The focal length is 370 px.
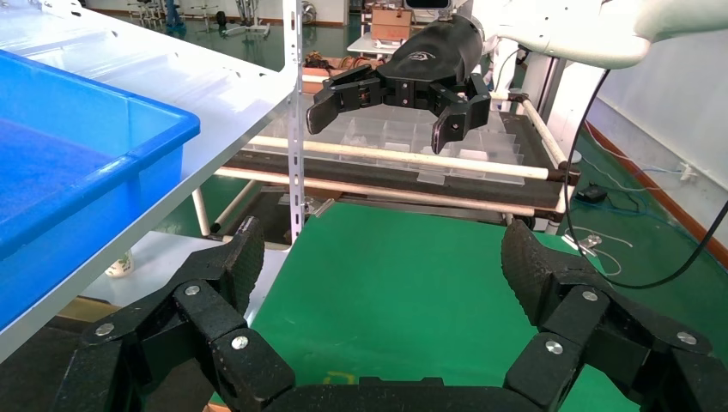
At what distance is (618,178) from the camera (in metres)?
2.83

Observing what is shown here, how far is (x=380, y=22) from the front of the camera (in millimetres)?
2965

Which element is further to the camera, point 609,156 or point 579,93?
point 609,156

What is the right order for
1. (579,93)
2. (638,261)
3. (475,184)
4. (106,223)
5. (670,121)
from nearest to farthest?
1. (106,223)
2. (475,184)
3. (579,93)
4. (638,261)
5. (670,121)

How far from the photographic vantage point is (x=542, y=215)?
3.190 ft

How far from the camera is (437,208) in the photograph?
1056 millimetres

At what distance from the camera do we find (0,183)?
31.8cm

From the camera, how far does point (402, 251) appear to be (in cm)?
71.2

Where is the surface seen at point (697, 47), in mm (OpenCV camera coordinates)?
(2164, -1061, 2414)

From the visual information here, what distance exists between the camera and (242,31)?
201.68 inches

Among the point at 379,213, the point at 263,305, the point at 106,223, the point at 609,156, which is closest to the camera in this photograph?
the point at 106,223

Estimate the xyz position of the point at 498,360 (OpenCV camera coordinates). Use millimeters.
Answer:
(189, 213, 527)

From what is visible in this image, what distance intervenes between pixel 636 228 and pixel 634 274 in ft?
1.57

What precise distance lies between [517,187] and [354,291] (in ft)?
1.94

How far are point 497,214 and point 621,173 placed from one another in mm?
2478

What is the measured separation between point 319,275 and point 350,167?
1.560ft

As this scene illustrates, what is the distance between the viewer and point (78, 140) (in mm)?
387

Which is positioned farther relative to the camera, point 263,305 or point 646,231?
point 646,231

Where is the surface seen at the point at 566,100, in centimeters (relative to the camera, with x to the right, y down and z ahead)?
(84.6, -46.1, 155.9)

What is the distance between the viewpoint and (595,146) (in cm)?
331.1

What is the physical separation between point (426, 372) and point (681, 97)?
3.02 metres

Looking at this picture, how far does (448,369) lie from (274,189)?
128.4cm

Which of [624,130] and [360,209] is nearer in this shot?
[360,209]
